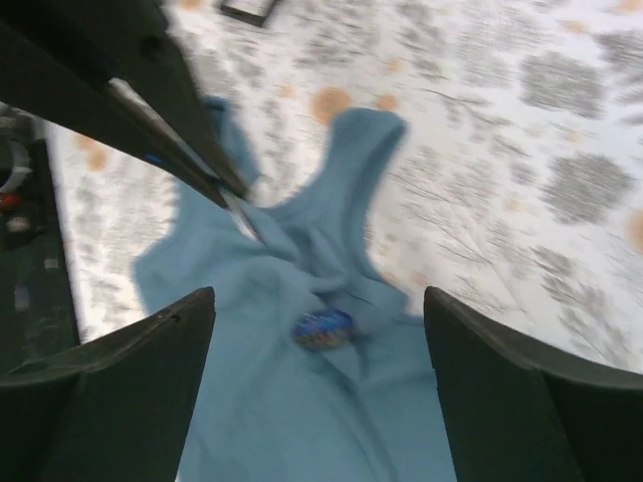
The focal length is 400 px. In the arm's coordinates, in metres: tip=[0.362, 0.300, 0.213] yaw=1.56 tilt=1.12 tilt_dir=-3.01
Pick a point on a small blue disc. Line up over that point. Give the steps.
Small blue disc: at (323, 330)
Spot straight below the gripper: (381, 316)
Offset right in the picture ~ -0.035 m
Offset up in the picture ~ -0.011 m
Picture right, in the arm's axes = (cos(yaw), sin(yaw)) = (cos(1.56), sin(1.56)) = (0.011, 1.000)
Picture up, in the arm's axes = (-sin(yaw), cos(yaw)) = (-1.000, 0.011)
Move = offset right * picture right + offset up * picture up = -0.035 * (0.011, 1.000) + (-0.011) * (-1.000, 0.011) = (0.011, -0.035) m
Target = tip + move = (0.362, 0.300) + (0.011, -0.035) = (0.373, 0.265) m
Length of the move = sqrt(0.011**2 + (-0.035)**2) = 0.037 m
Lined up to begin with (within 0.02 m)? 0.037 >= 0.02, so no
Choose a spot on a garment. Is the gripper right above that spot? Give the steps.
Garment: at (286, 412)
Spot straight below the gripper: (381, 316)
Offset right in the picture ~ -0.086 m
Offset up in the picture ~ -0.079 m
Picture right, in the arm's axes = (cos(yaw), sin(yaw)) = (cos(1.56), sin(1.56)) = (0.011, 1.000)
Picture up, in the arm's axes = (-sin(yaw), cos(yaw)) = (-1.000, 0.011)
Move = offset right * picture right + offset up * picture up = -0.086 * (0.011, 1.000) + (-0.079) * (-1.000, 0.011) = (0.078, -0.087) m
Target = tip + move = (0.362, 0.300) + (0.078, -0.087) = (0.440, 0.213) m
Length of the move = sqrt(0.078**2 + (-0.087)**2) = 0.117 m
Lined up (within 0.02 m)? 0.117 >= 0.02, so no
